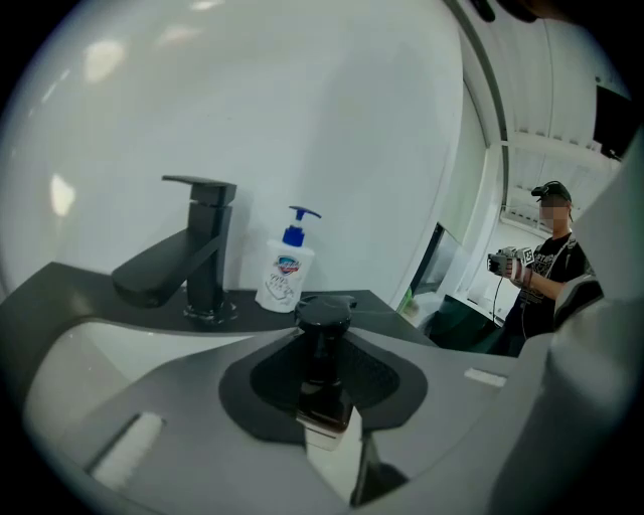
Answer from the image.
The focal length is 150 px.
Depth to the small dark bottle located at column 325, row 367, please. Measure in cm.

10 centimetres.

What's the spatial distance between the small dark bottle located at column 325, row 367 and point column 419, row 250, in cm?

59 centimetres.

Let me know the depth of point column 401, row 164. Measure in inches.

13 inches.

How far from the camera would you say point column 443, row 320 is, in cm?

106 centimetres.

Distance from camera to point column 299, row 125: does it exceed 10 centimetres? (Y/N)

Y.

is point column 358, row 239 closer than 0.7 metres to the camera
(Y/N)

Y.

